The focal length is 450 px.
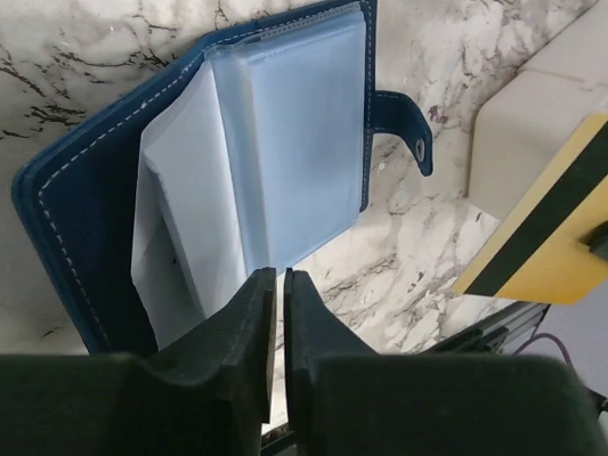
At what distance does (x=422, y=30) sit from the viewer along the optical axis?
8.21 inches

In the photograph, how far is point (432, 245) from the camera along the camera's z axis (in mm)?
328

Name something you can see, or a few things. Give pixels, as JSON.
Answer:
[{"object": "open navy card holder", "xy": [94, 195]}]

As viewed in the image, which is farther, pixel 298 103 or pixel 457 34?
pixel 457 34

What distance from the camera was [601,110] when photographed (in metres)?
0.251

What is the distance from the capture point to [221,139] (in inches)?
5.55

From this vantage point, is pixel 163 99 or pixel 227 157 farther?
pixel 227 157

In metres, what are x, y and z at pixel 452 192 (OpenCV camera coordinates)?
(0.103, -0.025, 0.311)

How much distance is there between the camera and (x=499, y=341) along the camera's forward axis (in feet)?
1.988

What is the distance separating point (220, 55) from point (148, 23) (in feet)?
0.069

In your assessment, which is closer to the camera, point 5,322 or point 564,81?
point 5,322

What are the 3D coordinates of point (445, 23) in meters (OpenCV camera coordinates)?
(0.070, -0.101, 0.218)

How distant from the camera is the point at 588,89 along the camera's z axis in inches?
10.24

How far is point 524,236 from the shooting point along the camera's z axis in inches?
5.76

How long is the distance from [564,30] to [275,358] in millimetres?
361

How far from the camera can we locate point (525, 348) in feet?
2.654

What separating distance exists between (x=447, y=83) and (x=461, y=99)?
0.91 inches

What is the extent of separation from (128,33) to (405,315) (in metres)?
0.292
